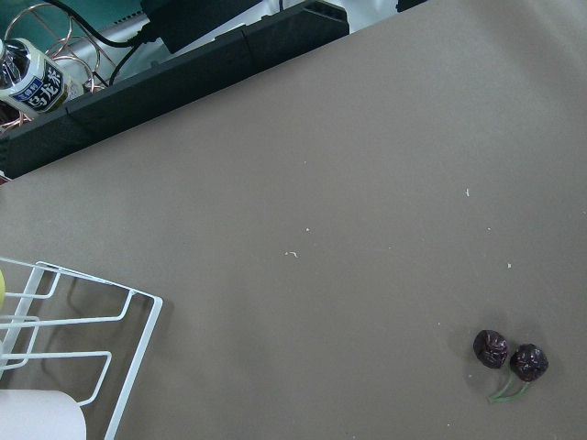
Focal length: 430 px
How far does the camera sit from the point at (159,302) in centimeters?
Close to 38.5 centimetres.

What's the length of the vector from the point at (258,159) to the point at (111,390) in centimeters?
Around 24.8 centimetres.

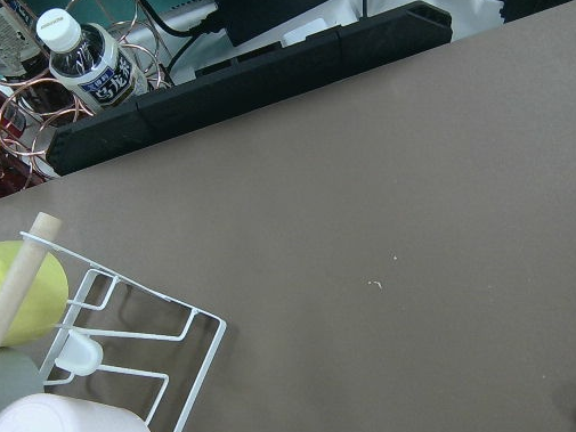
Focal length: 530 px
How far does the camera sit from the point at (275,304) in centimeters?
Close to 43.2 centimetres.

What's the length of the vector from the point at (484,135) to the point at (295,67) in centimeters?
Around 17.2 centimetres.

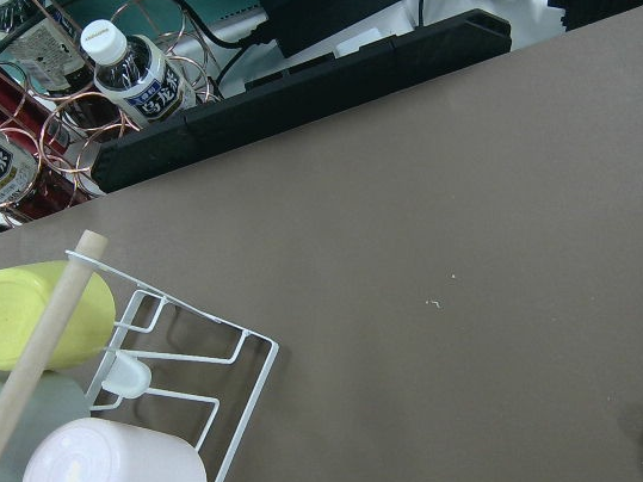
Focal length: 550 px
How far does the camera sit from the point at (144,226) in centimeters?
Close to 49.9 centimetres.

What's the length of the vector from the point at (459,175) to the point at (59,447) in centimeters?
Around 34.2 centimetres.

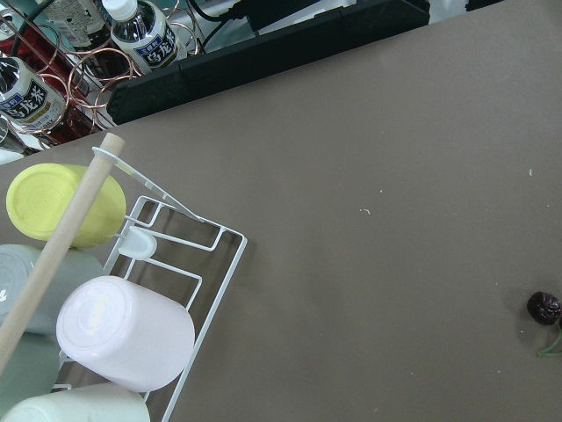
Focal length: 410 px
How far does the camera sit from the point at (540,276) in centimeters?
Close to 37.5 centimetres.

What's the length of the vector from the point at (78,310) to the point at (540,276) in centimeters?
Around 38.6 centimetres.

